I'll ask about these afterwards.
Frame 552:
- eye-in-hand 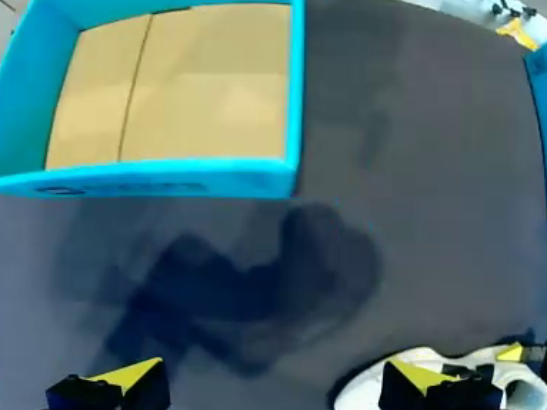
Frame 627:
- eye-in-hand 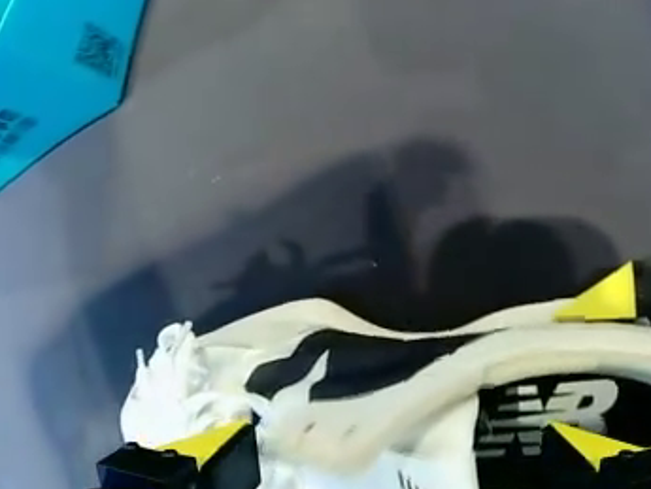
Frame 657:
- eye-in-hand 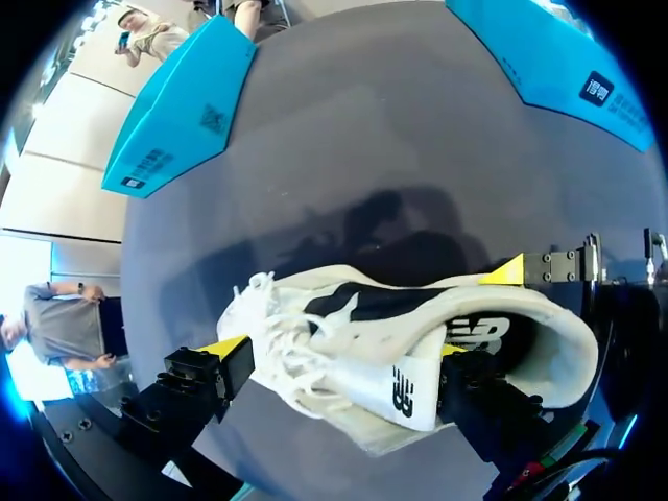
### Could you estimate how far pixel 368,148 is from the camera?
About 19.8 centimetres

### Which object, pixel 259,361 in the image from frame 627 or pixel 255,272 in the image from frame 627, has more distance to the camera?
Pixel 255,272 in the image from frame 627

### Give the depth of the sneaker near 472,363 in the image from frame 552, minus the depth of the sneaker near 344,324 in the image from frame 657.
17.3 centimetres

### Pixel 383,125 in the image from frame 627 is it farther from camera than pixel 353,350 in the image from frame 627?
Yes

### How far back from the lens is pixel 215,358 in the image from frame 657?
About 7.0 centimetres

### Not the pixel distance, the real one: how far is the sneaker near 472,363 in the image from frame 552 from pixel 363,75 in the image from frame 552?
About 39.6 centimetres

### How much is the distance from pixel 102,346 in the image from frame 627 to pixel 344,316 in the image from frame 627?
About 21.8 centimetres

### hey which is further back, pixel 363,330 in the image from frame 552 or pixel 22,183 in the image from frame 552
Pixel 363,330 in the image from frame 552

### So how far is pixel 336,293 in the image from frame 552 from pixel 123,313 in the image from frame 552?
About 26.9 centimetres

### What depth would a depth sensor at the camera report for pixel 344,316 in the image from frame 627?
About 18.9 centimetres

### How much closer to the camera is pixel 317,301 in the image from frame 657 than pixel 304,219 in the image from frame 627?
7.1 centimetres

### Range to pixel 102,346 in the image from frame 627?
About 28.1 centimetres

